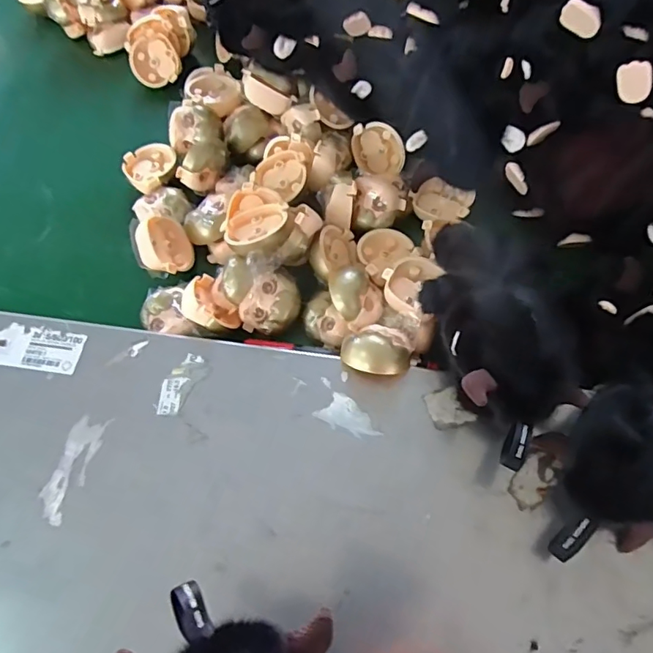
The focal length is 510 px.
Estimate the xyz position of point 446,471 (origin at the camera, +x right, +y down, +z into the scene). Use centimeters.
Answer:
(7.6, 9.2, 32.4)

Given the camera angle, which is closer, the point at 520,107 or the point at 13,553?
the point at 13,553

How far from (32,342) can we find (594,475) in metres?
0.381

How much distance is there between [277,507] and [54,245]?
0.310 meters

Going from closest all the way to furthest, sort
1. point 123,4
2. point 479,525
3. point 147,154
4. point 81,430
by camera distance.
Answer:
1. point 479,525
2. point 81,430
3. point 147,154
4. point 123,4

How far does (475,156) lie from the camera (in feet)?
1.280

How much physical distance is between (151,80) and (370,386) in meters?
0.390

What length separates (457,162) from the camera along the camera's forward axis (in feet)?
1.290

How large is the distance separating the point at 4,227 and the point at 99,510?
278mm

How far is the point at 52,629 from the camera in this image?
0.971 feet

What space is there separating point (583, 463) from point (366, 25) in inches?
13.97

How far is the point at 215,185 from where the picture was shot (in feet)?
1.461

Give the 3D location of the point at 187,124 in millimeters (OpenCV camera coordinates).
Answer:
(-122, -178, 453)

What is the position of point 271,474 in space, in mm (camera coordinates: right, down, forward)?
(-35, 94, 327)

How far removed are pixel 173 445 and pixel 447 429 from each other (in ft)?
0.587

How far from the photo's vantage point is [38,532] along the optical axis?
322mm

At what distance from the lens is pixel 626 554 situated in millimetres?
297

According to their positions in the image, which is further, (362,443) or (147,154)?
(147,154)

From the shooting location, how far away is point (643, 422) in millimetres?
282

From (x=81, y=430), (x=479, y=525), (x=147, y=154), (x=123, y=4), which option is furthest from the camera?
(x=123, y=4)

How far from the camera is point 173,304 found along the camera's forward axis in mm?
393

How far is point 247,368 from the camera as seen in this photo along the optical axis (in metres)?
0.356

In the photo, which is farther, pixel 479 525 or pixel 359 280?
pixel 359 280
